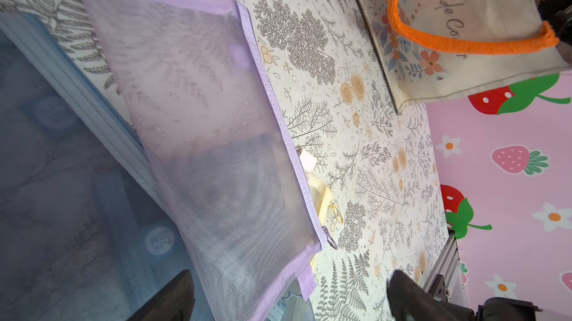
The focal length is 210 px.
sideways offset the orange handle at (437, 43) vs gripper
right by 181mm
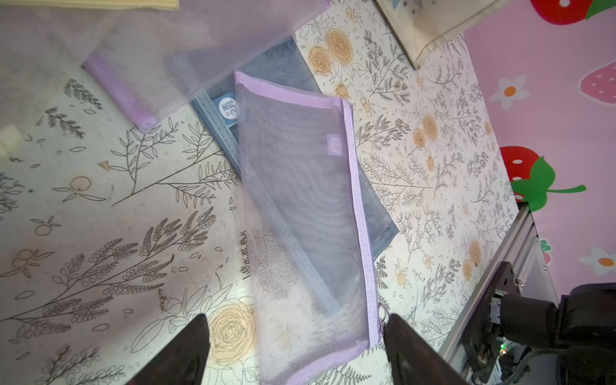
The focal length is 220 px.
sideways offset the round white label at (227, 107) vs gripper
left by 57mm
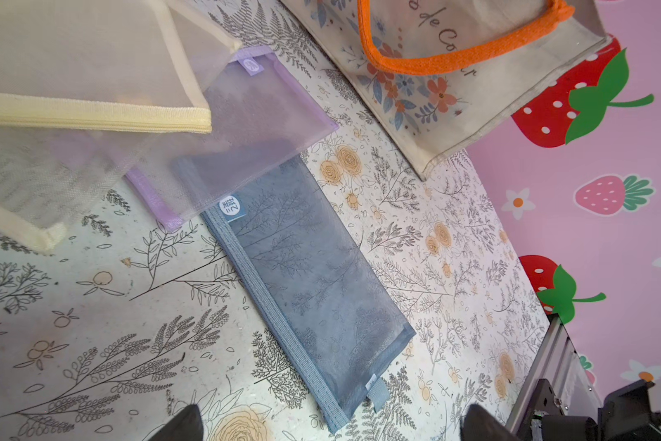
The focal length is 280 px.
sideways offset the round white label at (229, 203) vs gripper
left by 87mm
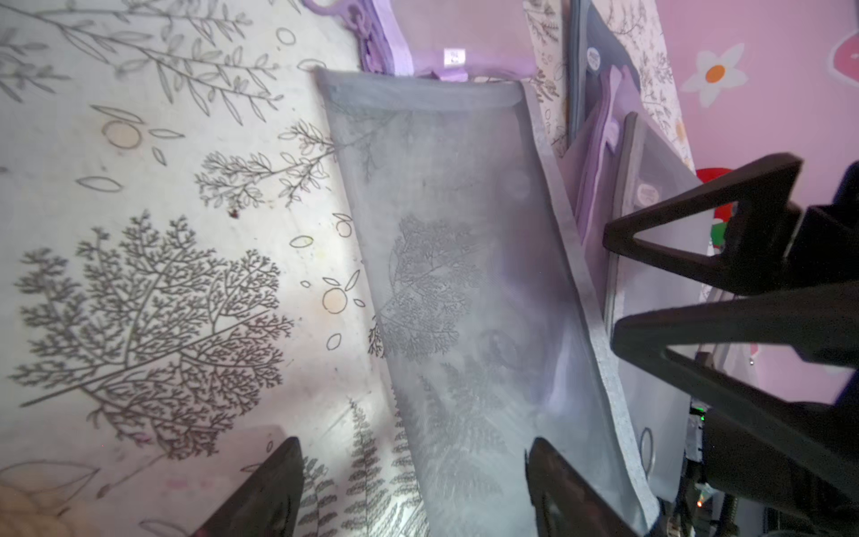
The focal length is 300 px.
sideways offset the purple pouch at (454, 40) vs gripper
right by 17mm
